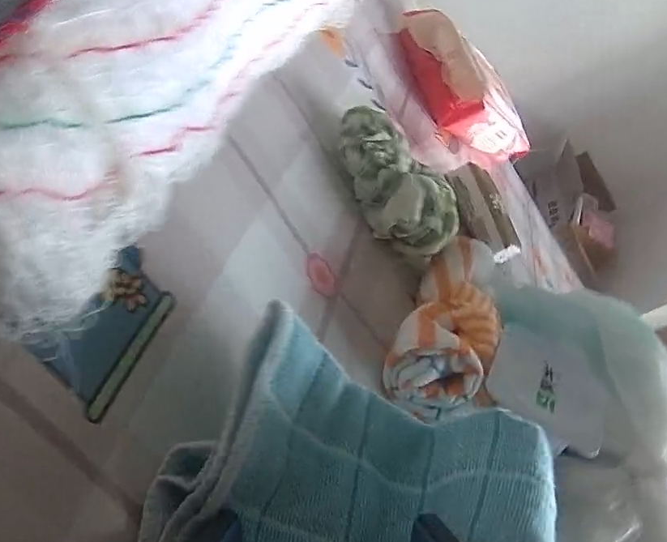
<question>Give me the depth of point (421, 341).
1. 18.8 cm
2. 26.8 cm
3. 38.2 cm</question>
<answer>2</answer>
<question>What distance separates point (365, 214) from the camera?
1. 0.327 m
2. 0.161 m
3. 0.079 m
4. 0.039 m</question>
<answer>1</answer>
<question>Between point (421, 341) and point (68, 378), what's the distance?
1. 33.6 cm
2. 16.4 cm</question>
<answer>2</answer>
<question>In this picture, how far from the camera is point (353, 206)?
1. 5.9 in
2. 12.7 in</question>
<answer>2</answer>
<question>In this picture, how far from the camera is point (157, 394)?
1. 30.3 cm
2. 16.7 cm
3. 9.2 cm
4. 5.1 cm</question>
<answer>2</answer>
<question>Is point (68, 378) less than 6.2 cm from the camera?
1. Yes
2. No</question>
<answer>2</answer>
